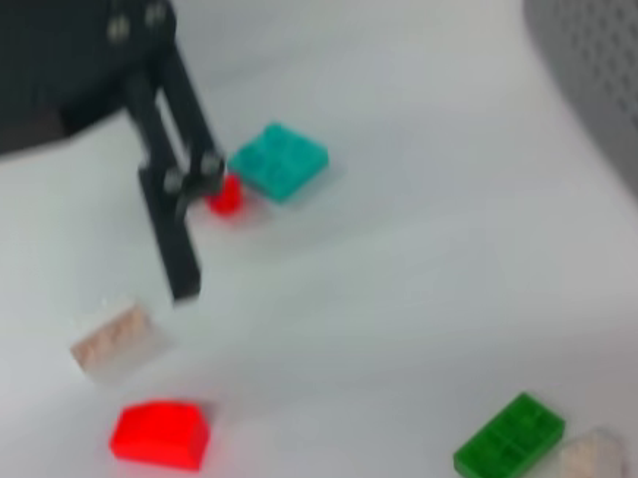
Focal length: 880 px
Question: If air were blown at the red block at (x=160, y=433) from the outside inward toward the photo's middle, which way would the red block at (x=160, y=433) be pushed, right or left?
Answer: right

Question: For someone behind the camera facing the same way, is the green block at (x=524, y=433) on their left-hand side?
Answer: no

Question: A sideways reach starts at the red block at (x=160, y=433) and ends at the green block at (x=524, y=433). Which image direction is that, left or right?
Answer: right

